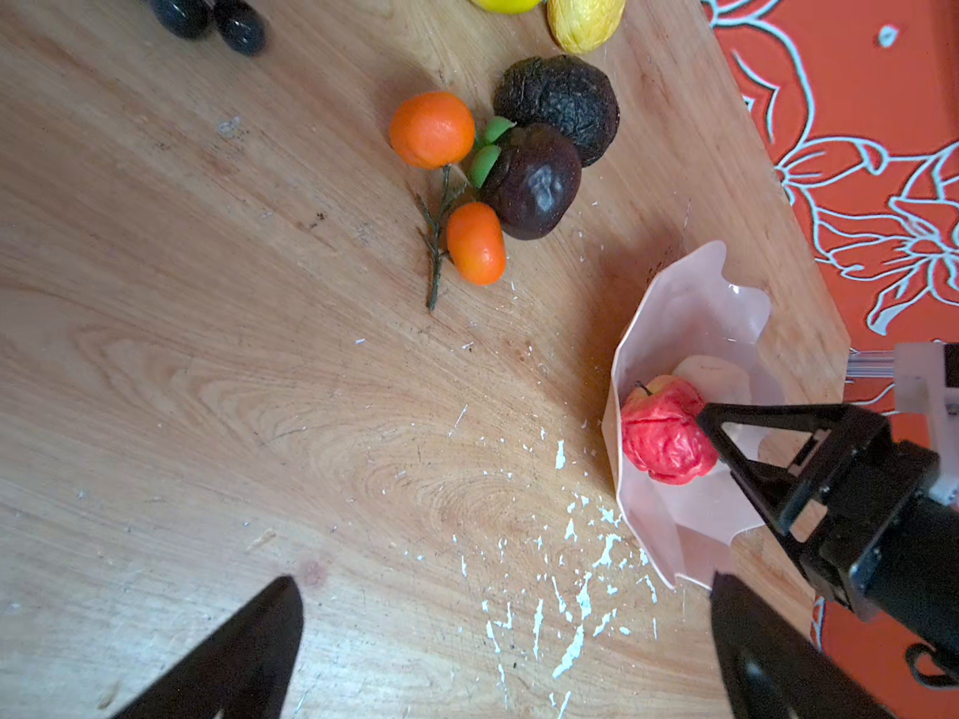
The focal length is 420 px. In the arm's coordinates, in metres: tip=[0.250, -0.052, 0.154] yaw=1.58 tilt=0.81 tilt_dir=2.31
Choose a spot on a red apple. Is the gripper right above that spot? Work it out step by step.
Red apple: pixel (665, 443)
Where the gripper would land: (319, 478)
Gap right in the picture ≈ 0.220 m
Gap up in the picture ≈ 0.001 m
Picture right, in the arm's axes = (cos(yaw), sin(yaw)) = (cos(1.58), sin(1.58)) = (-0.009, 1.000)
Picture up, in the arm's axes = (-sin(yaw), cos(yaw)) = (-1.000, -0.009)
Move = gap right × picture right + gap up × picture up = 0.220 × (-0.009, 1.000) + 0.001 × (-1.000, -0.009) = (-0.003, 0.220) m
New position = tip + move = (0.250, -0.052) + (-0.003, 0.220) = (0.247, 0.168) m
Distance to move = √((-0.003)² + 0.220²) = 0.220 m
Lined up (within 0.02 m)? 0.220 ≥ 0.02, so no
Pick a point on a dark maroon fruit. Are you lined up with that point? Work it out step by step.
Dark maroon fruit: pixel (533, 182)
Where the gripper would land: (319, 478)
Gap right in the picture ≈ 0.093 m
Gap up in the picture ≈ 0.145 m
Picture right, in the arm's axes = (cos(yaw), sin(yaw)) = (cos(1.58), sin(1.58)) = (-0.009, 1.000)
Picture up, in the arm's axes = (-sin(yaw), cos(yaw)) = (-1.000, -0.009)
Move = gap right × picture right + gap up × picture up = 0.093 × (-0.009, 1.000) + 0.145 × (-1.000, -0.009) = (-0.146, 0.092) m
New position = tip + move = (0.250, -0.052) + (-0.146, 0.092) = (0.104, 0.040) m
Distance to move = √((-0.146)² + 0.092²) = 0.173 m
Lined up (within 0.02 m)? 0.173 ≥ 0.02, so no
